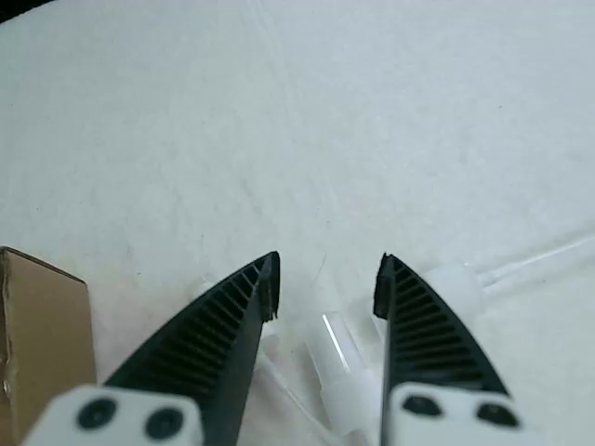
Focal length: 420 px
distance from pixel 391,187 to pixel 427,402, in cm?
Roughly 14.3 centimeters in a straight line.
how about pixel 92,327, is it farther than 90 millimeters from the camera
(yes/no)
yes
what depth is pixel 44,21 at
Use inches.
It's about 13.3 inches away.
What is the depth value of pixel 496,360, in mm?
Roughly 172 millimeters.
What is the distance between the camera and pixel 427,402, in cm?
Roughly 8.4 centimeters.
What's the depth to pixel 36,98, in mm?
I'd say 295 millimeters.
